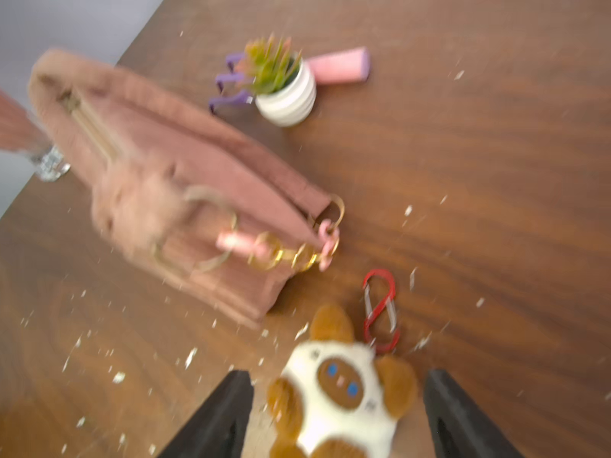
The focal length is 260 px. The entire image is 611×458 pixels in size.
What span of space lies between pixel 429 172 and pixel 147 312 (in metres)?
0.32

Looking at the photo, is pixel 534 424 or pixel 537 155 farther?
pixel 537 155

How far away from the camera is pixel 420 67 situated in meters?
0.26

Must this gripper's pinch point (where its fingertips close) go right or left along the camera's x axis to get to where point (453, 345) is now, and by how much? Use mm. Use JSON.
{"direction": "right", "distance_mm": 86}

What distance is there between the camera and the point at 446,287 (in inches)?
6.78

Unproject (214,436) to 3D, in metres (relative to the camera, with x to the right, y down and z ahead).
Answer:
(-0.025, 0.055, 0.075)

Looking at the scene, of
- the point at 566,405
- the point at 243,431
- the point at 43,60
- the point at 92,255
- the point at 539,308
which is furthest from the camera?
the point at 92,255

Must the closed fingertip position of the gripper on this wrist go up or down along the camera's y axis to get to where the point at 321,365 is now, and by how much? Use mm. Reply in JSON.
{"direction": "down", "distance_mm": 26}

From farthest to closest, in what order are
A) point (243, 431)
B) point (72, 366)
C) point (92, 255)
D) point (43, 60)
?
1. point (92, 255)
2. point (72, 366)
3. point (43, 60)
4. point (243, 431)

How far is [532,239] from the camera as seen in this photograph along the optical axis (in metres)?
0.16

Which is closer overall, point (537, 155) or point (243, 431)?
point (243, 431)

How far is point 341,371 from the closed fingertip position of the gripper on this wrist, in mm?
64

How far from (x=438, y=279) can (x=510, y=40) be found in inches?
9.12

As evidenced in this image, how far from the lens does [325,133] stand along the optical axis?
0.28 metres

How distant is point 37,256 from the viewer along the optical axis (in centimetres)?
42.9

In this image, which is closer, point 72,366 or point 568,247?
point 568,247

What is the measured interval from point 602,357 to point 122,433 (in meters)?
0.36

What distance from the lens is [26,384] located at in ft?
1.07

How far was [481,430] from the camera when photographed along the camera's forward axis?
0.05 meters

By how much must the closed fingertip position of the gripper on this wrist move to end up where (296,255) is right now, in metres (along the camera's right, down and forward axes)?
(-0.015, -0.033, 0.093)

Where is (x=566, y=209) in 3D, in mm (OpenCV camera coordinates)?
(174, -12, 155)

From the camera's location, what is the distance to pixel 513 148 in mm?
188

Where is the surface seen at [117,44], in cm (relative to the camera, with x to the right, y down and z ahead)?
(-41.0, -37.9, 60.9)

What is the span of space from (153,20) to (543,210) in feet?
2.67

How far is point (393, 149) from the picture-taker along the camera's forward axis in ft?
0.78

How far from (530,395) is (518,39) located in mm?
282

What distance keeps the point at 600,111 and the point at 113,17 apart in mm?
829
